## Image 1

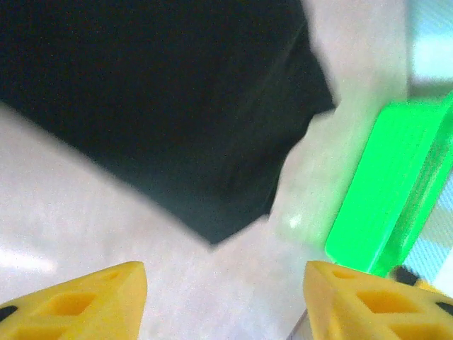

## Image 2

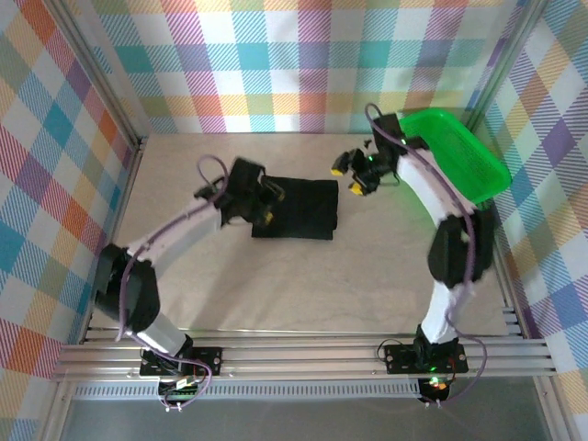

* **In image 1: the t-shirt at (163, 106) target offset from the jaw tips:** Left by 4 cm, up by 2 cm and forward by 14 cm.
